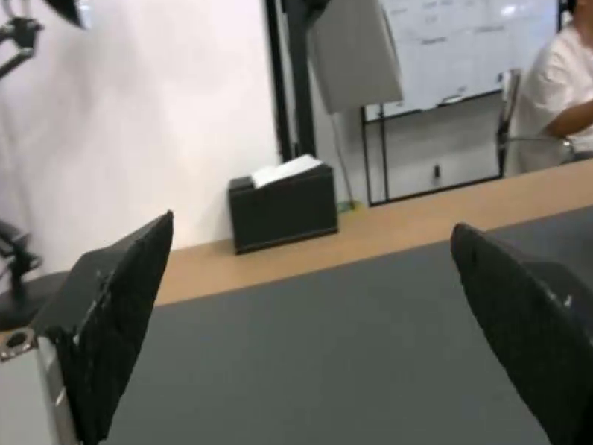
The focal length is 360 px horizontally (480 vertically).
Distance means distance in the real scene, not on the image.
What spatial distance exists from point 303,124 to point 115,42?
438 mm

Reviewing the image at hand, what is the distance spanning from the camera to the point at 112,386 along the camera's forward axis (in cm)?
8.9

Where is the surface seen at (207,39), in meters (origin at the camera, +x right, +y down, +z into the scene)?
(-0.182, -0.279, 0.738)

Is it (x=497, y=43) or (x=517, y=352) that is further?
(x=497, y=43)

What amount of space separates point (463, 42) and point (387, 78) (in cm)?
144.5

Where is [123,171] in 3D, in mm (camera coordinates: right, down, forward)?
(-366, -81, 750)

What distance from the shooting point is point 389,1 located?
8.880 feet

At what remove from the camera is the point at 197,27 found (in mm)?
733

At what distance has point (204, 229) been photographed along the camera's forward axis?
2.595 feet

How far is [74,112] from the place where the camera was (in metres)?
0.72

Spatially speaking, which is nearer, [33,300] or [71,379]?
[71,379]

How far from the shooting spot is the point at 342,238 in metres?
0.67

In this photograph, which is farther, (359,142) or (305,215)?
(359,142)

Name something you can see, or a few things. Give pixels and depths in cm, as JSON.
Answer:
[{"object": "mat", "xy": [343, 369], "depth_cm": 35.0}]

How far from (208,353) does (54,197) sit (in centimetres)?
54.7

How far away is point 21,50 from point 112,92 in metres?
0.19

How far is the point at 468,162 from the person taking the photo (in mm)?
3135

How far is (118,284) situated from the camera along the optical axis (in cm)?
9.2
